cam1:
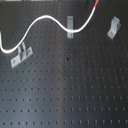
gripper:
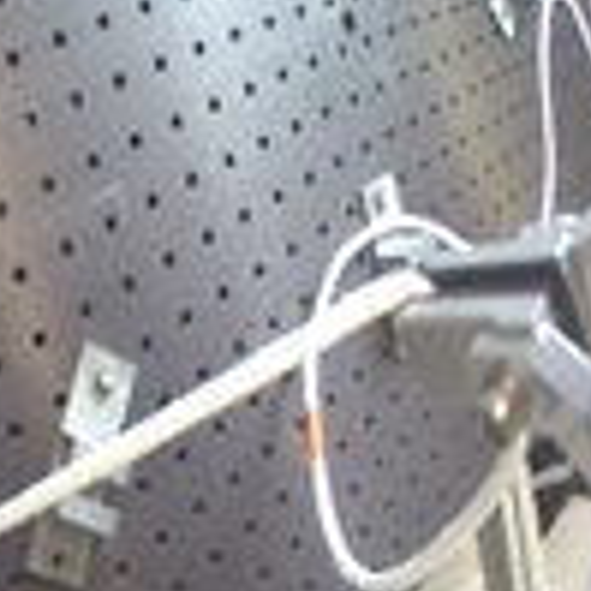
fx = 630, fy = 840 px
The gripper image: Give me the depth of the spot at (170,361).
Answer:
0.319 m
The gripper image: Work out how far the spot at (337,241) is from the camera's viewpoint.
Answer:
0.384 m
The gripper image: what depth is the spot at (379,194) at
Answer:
0.400 m
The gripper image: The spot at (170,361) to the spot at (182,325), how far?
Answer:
0.015 m
